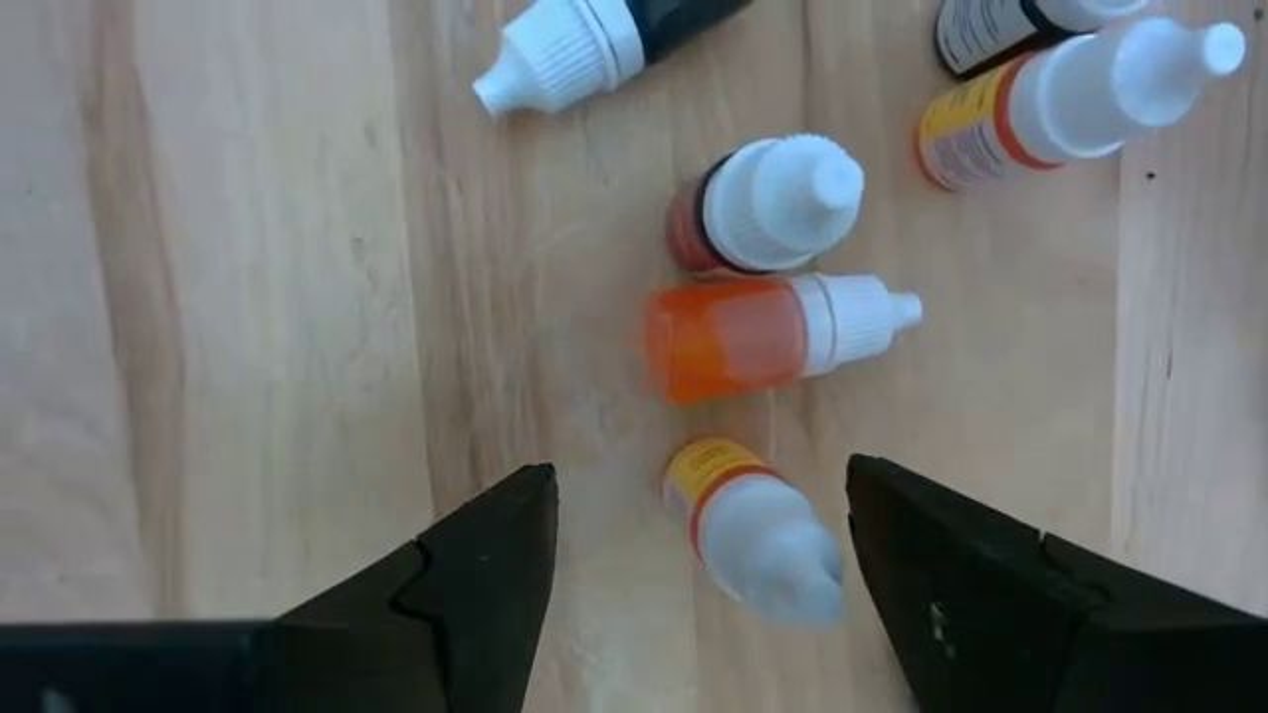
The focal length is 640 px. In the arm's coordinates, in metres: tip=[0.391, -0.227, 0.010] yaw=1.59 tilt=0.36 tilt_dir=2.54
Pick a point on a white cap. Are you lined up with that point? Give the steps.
White cap: pixel (753, 523)
Spot straight below the gripper: (698, 475)
Gap right in the picture ≈ 0.001 m
Gap up in the picture ≈ -0.001 m
Picture right, in the arm's axes = (cos(yaw), sin(yaw)) = (cos(1.59), sin(1.59)) = (-0.019, 1.000)
Picture up, in the arm's axes = (-sin(yaw), cos(yaw)) = (-1.000, -0.019)
Move = gap right × picture right + gap up × picture up = 0.001 × (-0.019, 1.000) + (-0.001) × (-1.000, -0.019) = (0.001, 0.001) m
Goal = tip + move = (0.391, -0.227) + (0.001, 0.001) = (0.392, -0.226) m
Distance to move = √(0.001² + 0.001²) = 0.001 m
Lined up (within 0.02 m)? 0.001 < 0.02, so yes
